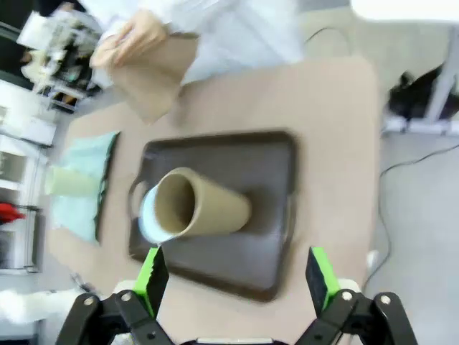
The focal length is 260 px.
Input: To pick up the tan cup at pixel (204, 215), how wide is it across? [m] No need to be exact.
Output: Probably around 0.08m.
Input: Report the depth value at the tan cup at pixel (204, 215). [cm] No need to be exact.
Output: Estimated at 33cm.
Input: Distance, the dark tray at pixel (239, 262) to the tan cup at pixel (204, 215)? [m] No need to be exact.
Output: approx 0.17m
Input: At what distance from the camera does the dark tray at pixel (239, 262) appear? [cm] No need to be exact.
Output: It's about 45cm away.
